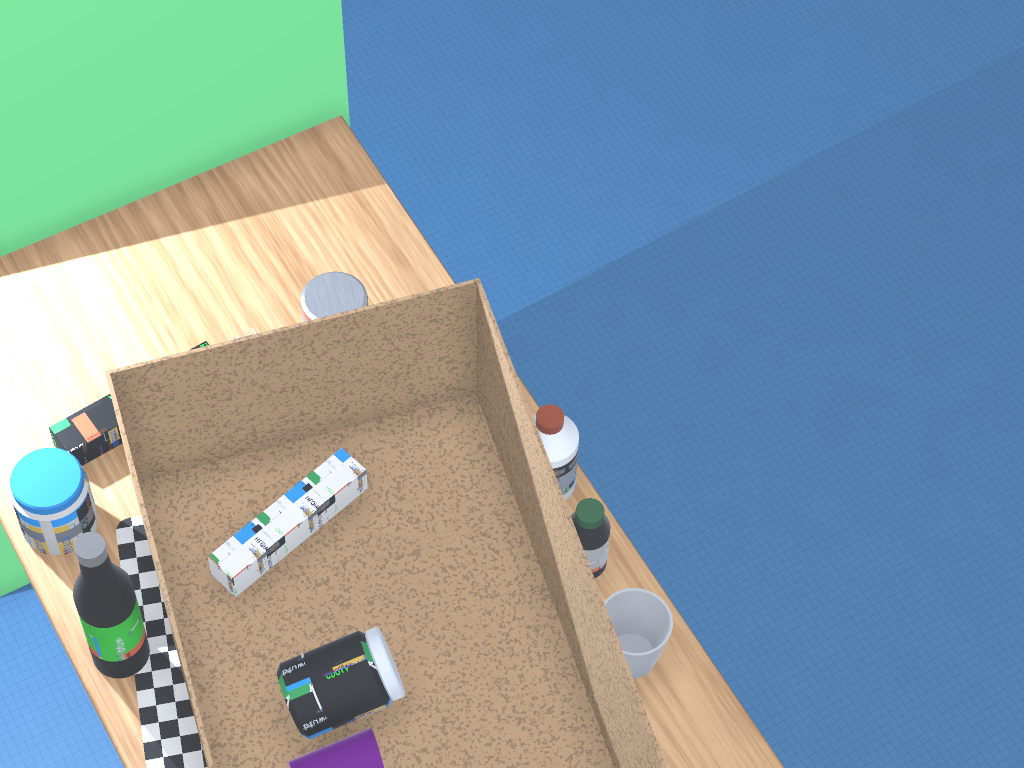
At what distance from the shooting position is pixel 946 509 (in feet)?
10.798

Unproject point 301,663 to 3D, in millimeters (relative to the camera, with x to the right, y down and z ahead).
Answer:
(-212, 282, 2243)

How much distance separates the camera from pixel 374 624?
235.9 cm

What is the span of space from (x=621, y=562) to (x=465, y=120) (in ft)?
4.718

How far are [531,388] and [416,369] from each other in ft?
3.173

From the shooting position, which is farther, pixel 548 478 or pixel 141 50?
pixel 141 50

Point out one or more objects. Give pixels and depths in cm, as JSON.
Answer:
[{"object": "bottle", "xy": [593, 533], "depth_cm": 232.5}]

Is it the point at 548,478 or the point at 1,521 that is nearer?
the point at 548,478

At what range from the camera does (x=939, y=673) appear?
10.315 ft

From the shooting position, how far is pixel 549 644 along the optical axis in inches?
92.50

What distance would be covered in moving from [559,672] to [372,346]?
1.307 ft

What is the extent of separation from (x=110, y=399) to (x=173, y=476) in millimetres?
112

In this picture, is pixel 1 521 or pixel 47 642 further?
pixel 47 642

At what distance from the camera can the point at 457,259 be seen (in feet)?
11.579

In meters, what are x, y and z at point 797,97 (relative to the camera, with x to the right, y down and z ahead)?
(0.478, -0.479, 3.725)

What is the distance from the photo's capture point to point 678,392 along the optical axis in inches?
133.76

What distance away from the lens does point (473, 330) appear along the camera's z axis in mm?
2412

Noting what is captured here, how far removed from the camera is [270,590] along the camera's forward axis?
2.380 metres
